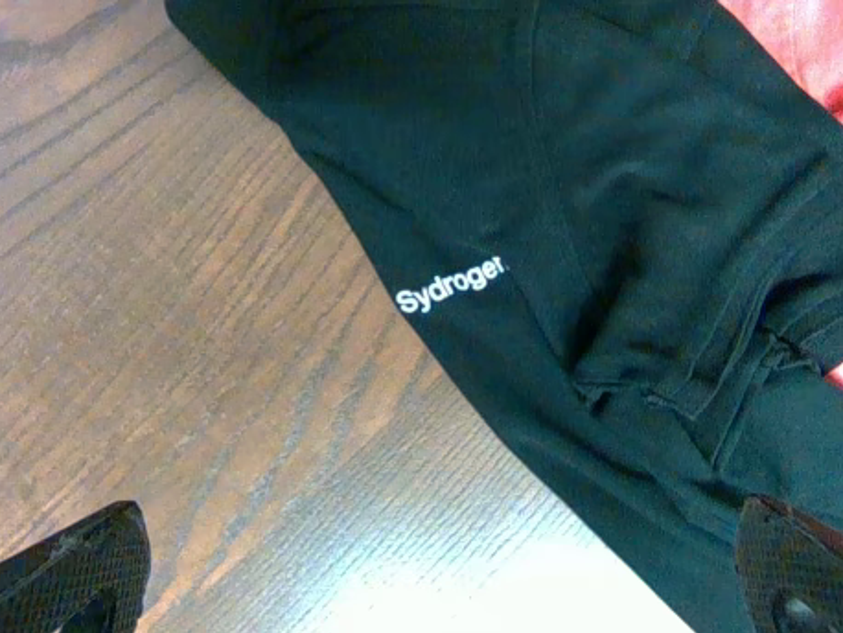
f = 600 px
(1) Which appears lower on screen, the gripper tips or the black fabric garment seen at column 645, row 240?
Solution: the gripper tips
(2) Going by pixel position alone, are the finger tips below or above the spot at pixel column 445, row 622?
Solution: above
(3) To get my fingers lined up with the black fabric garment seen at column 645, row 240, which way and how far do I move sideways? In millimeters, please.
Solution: right: 101
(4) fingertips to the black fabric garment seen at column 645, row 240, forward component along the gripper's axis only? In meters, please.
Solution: 0.21
